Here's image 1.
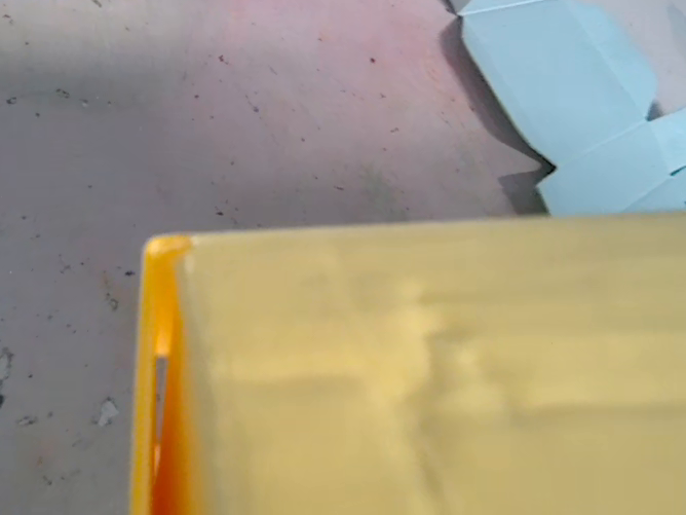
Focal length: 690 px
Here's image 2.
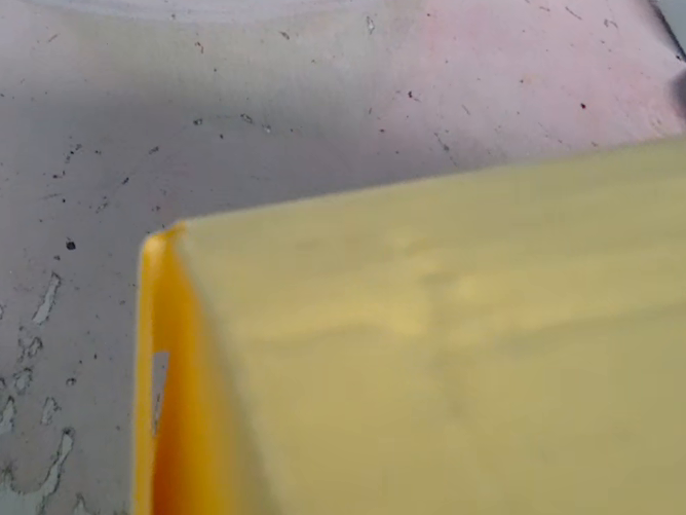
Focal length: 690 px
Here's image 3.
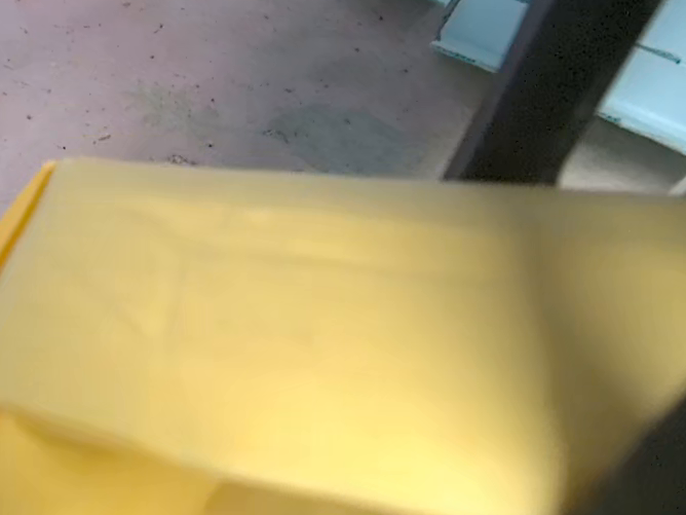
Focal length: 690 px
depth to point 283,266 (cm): 6.7
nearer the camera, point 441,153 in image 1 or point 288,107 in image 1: point 288,107 in image 1
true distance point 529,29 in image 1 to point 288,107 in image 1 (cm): 24.8
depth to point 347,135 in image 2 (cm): 29.4
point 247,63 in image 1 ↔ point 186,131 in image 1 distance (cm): 5.5
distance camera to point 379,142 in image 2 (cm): 30.1
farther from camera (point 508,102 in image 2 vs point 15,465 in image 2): point 508,102 in image 2
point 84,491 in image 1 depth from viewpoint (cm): 20.6
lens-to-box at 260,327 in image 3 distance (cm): 6.3
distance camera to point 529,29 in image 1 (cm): 50.7
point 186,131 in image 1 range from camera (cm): 27.9
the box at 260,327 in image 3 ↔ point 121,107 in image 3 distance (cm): 18.6
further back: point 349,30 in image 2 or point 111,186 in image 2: point 349,30 in image 2
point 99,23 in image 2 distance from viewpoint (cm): 24.9
